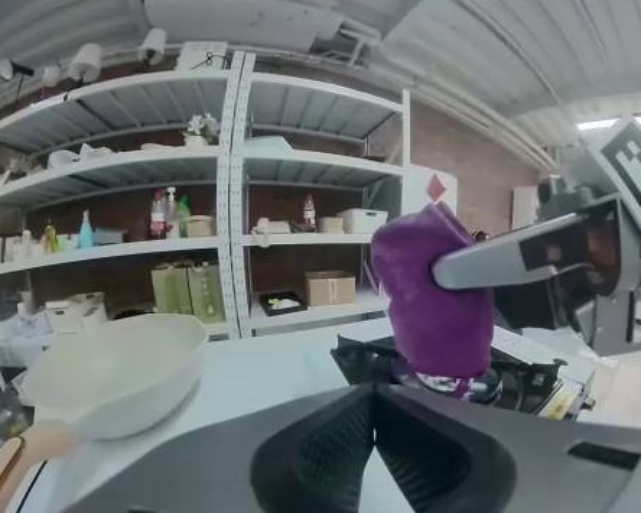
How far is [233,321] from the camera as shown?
1067mm

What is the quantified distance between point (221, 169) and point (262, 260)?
843 millimetres

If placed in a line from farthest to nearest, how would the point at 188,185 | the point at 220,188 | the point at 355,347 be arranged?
the point at 188,185, the point at 220,188, the point at 355,347

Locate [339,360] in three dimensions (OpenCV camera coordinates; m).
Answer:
(0.021, 0.129, 0.253)

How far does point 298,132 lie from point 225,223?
1063mm

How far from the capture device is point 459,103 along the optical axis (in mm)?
1802

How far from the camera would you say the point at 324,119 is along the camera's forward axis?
4.911 ft

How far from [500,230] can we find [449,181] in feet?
6.464

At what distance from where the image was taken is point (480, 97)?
6.357 feet

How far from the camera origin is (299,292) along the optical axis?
1792 millimetres

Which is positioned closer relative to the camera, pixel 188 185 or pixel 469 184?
pixel 188 185

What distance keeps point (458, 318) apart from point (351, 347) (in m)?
0.166

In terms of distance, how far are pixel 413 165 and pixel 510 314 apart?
1.447 metres

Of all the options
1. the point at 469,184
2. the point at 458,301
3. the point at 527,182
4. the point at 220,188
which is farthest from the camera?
the point at 527,182

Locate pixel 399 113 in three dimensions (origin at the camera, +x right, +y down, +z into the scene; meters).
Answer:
(0.465, -0.943, 1.235)

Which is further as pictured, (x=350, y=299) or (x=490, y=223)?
(x=490, y=223)

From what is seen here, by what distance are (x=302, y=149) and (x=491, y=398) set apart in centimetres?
191.4

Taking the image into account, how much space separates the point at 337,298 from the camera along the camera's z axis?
1.295m

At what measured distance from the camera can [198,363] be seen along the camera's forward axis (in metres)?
0.294

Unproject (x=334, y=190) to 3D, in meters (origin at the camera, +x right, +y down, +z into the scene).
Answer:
(0.105, -0.561, 1.823)

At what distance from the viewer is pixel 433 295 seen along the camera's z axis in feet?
0.459

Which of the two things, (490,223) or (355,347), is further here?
(490,223)

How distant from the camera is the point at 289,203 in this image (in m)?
1.740
